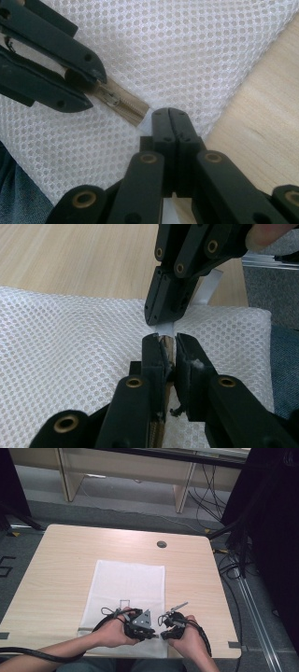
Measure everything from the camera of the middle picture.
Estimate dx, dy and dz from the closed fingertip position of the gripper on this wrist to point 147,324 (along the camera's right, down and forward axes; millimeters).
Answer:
(-12, -16, 28)

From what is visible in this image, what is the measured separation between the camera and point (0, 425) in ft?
0.376

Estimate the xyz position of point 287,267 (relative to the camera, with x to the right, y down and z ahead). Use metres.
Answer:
(0.783, -0.390, 1.135)

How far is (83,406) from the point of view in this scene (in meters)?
0.117

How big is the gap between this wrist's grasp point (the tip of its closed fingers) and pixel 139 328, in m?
0.036

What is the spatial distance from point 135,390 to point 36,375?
9.1 cm

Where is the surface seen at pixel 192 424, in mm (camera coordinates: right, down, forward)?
(23, 46, 106)

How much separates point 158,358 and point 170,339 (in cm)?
6.2

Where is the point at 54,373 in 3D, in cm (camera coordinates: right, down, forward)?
(-6.0, 2.4, 12.9)

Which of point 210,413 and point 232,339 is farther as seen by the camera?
point 232,339

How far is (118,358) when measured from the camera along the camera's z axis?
0.427ft

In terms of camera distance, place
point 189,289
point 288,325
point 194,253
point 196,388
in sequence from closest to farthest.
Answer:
point 196,388
point 194,253
point 189,289
point 288,325

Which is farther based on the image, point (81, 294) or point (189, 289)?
point (81, 294)

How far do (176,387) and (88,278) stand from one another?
5.07 inches

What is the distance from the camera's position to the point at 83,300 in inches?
6.15

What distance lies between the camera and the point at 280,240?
49.37 inches

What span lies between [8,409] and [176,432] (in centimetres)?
9.8

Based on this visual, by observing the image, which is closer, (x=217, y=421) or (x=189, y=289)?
(x=217, y=421)

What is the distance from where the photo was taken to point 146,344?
0.283 ft

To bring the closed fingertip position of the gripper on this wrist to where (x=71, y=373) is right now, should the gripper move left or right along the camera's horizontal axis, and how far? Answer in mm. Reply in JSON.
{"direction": "left", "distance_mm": 60}

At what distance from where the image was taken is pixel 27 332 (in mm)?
143

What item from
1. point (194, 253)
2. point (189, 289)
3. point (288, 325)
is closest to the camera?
point (194, 253)

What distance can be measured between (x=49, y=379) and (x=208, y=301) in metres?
0.121

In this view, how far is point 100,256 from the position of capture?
7.41 inches

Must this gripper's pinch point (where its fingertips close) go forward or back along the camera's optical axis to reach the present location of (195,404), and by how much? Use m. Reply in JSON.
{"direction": "back", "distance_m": 0.039}

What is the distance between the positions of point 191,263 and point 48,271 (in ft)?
0.452

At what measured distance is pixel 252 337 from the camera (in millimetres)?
130
